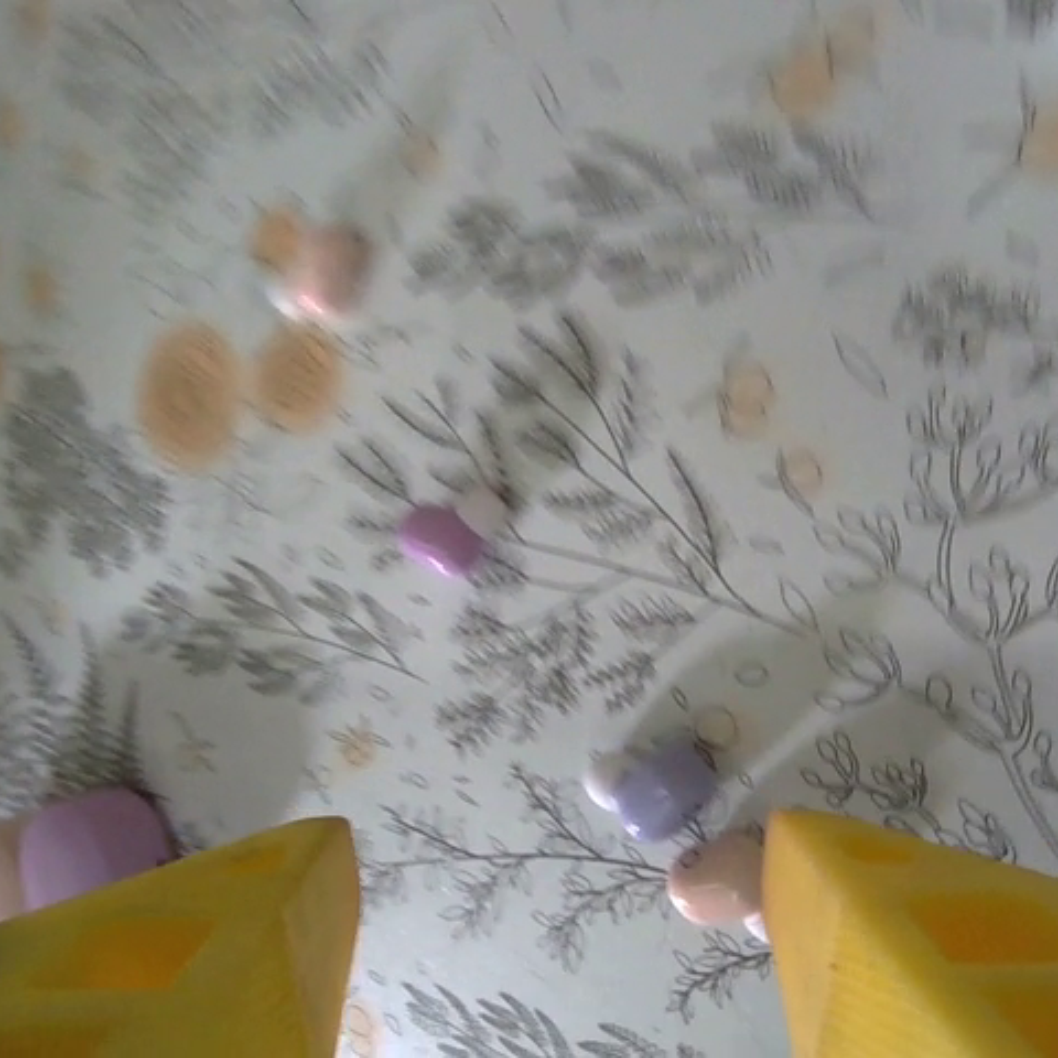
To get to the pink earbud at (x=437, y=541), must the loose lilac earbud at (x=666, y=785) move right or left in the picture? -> Left
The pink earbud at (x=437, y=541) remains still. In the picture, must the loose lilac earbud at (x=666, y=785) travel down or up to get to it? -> Up
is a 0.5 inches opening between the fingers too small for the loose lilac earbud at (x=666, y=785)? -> Yes
